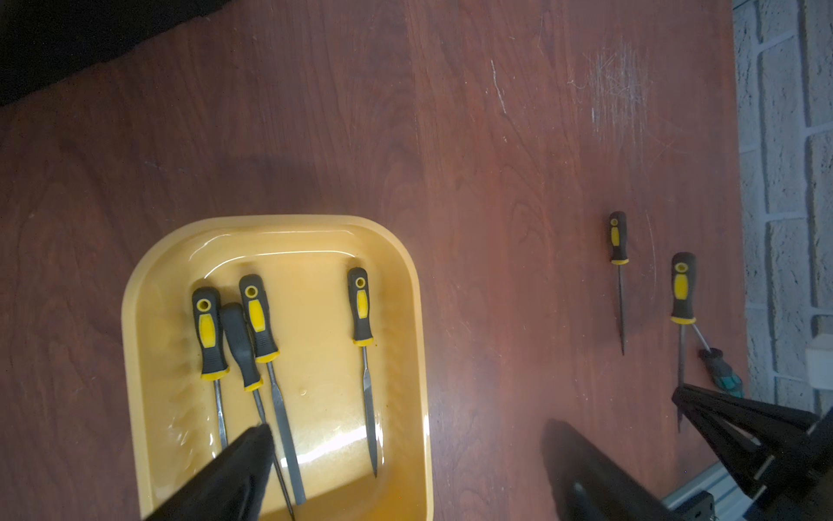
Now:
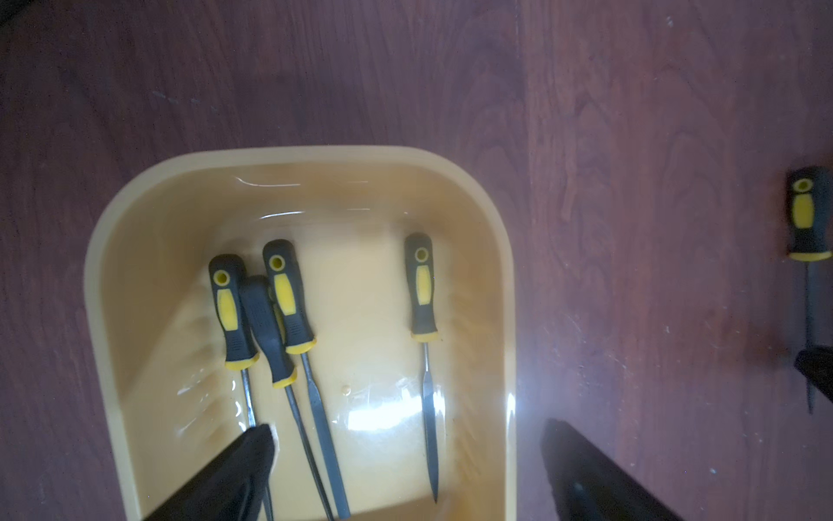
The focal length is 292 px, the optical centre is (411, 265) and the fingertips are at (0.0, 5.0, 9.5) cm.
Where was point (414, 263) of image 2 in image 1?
[355, 288]
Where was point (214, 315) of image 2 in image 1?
[193, 336]
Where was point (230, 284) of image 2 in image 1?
[211, 309]
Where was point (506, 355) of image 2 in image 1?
[419, 354]
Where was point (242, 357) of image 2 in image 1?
[217, 369]
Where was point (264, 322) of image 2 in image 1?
[238, 338]
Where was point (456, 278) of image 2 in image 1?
[386, 298]
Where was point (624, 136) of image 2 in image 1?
[486, 205]
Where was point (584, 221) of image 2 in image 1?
[467, 258]
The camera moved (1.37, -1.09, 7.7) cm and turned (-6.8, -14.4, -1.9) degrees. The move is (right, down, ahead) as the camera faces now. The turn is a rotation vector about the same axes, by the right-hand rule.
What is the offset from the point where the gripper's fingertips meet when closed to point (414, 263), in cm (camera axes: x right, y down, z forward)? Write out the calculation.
Same point in image 1: (355, 288)
Lens distortion: small
With the camera's turn undone = (355, 288) rotated by (6.8, 14.4, 1.9) degrees = (429, 252)
Shift in x = 429 - 414 = 15 px
Pixels from centre = 429 - 411 = 18 px
Depth = (focal length * move right - pixels from centre * move ahead) / shift = (292 * 1.37 - 18 * 7.7) / 15 = (400.04 - 138.6) / 15 = 261.44 / 15 = 17.4 cm
Right of the camera = (x - centre x) * depth / focal length = (414 - 411) * 17.4 / 292 = 0.2 cm
Down from the camera = (y - centre y) * depth / focal length = (263 - 265) * 17.4 / 292 = -0.1 cm
Offset = (right, down, depth) - fingertips = (0.2, -0.1, 17.4) - (0.0, 5.0, 9.5) = (0.2, -5.1, 7.9) cm
Between the fingers? no
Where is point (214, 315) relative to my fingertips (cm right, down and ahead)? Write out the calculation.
Same point in image 1: (193, 336)
Lens distortion: small
With the camera's turn undone = (193, 336) rotated by (6.8, 14.4, 1.9) degrees = (292, 288)
Shift in x = 292 - 214 = 78 px
Pixels from centre = 292 - 411 = -119 px
Depth = (focal length * move right - pixels from centre * move ahead) / shift = (292 * 1.37 - (-119) * 7.7) / 78 = (400.04 - (-916.3)) / 78 = 1316.34 / 78 = 16.9 cm
Right of the camera ~ -11.4 cm
Down from the camera ~ 2.7 cm
Offset = (right, down, depth) - fingertips = (-11.4, 2.7, 16.9) - (0.0, 5.0, 9.5) = (-11.4, -2.3, 7.4) cm
Between the fingers? no
